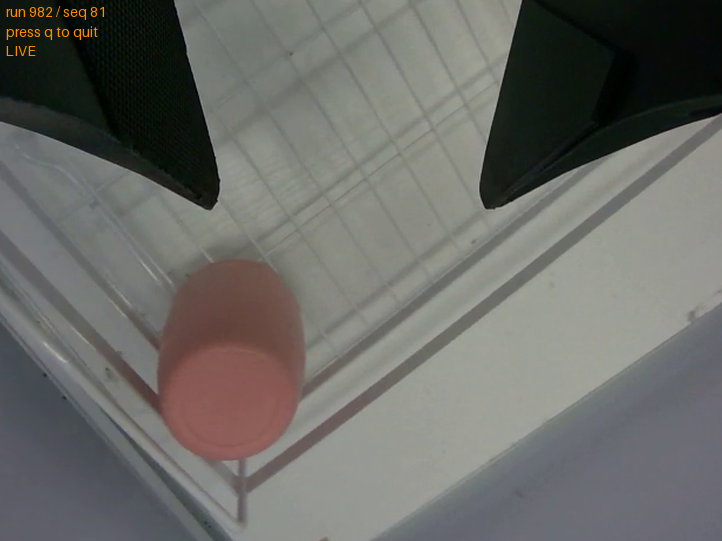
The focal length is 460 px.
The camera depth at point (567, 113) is 9.3 cm.
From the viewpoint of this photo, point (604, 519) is 36.8 cm away.
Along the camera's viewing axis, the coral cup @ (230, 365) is 17.9 cm out.
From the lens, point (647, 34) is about 6.9 cm away.
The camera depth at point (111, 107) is 7.9 cm.
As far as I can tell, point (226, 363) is 17.9 cm from the camera.
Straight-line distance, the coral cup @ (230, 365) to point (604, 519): 34.5 cm.
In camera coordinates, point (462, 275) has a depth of 36.4 cm.
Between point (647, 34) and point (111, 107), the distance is 8.8 cm.
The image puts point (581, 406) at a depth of 43.3 cm.
